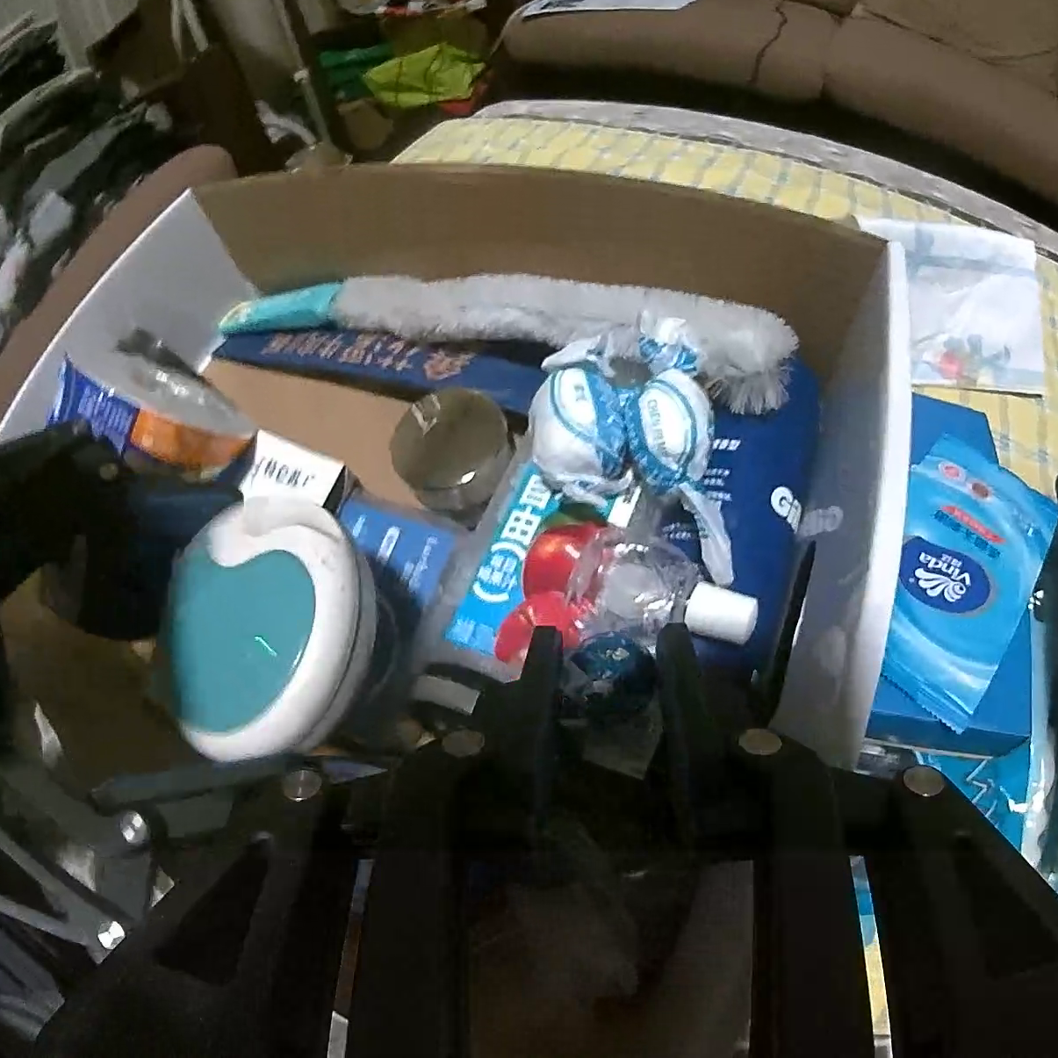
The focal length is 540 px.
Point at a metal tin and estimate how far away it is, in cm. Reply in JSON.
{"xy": [449, 448], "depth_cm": 19.8}
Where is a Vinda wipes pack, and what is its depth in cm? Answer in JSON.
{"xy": [954, 583], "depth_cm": 15.0}
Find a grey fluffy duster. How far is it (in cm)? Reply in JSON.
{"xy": [567, 312], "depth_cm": 20.7}
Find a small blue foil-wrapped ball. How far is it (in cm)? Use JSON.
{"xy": [610, 673], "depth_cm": 13.2}
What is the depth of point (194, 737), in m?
0.096
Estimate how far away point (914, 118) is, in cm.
61.0
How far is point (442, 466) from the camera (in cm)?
19.5
